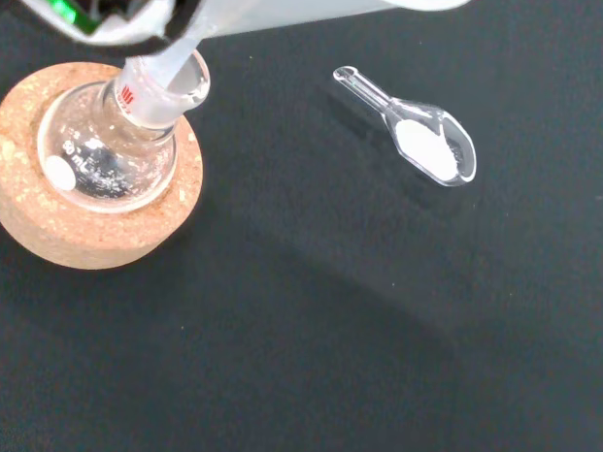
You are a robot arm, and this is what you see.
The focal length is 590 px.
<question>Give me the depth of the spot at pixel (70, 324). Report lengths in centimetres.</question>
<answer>23.2</answer>
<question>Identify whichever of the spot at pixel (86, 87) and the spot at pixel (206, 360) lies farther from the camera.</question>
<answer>spot at pixel (206, 360)</answer>
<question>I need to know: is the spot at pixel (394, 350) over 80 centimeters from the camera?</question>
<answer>Nope</answer>
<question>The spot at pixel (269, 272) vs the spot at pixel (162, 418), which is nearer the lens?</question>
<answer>spot at pixel (162, 418)</answer>
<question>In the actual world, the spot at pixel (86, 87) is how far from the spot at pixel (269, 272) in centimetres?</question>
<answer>11.8</answer>
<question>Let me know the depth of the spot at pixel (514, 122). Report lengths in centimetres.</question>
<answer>42.9</answer>
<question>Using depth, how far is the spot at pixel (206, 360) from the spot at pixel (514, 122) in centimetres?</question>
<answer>29.2</answer>
